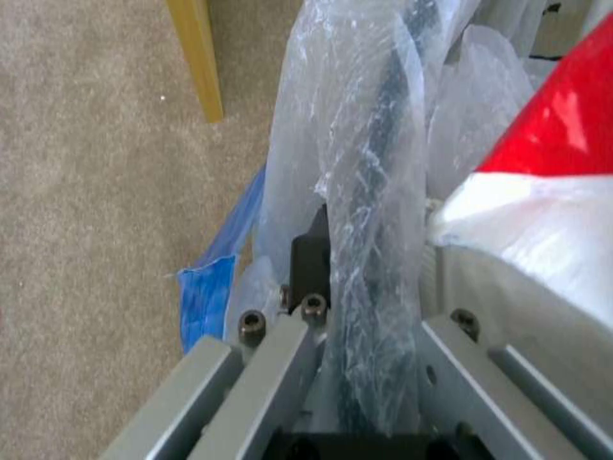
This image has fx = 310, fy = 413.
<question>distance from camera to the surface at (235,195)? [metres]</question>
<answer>The camera is 0.414 m from the surface at (235,195).</answer>
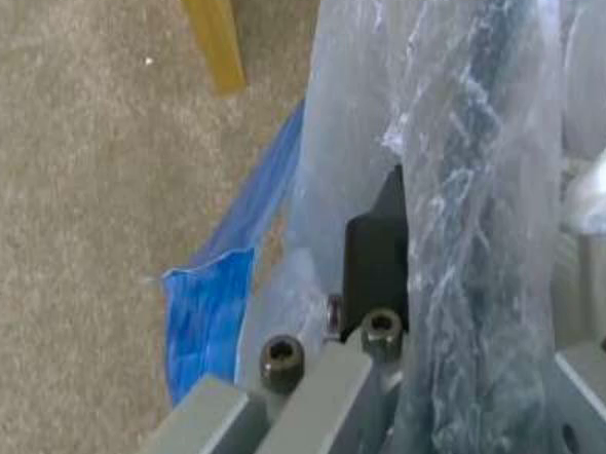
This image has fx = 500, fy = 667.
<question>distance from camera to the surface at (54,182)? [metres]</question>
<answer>The camera is 0.450 m from the surface at (54,182).</answer>
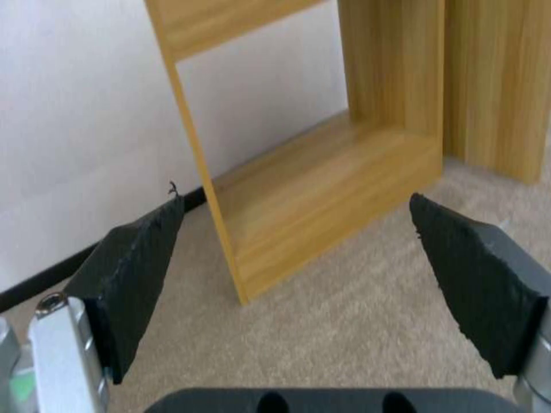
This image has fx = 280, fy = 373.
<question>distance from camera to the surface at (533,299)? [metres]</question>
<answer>The camera is 0.070 m from the surface at (533,299).</answer>
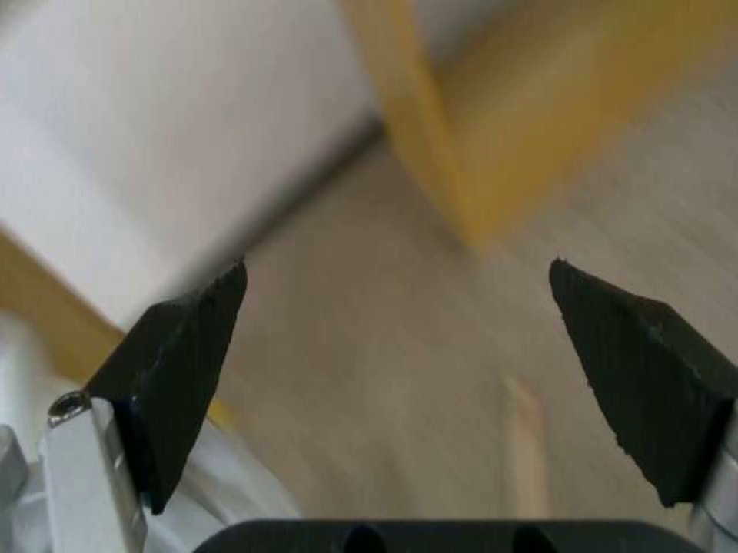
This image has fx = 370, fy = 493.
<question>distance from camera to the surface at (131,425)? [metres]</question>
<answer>The camera is 0.070 m from the surface at (131,425).</answer>
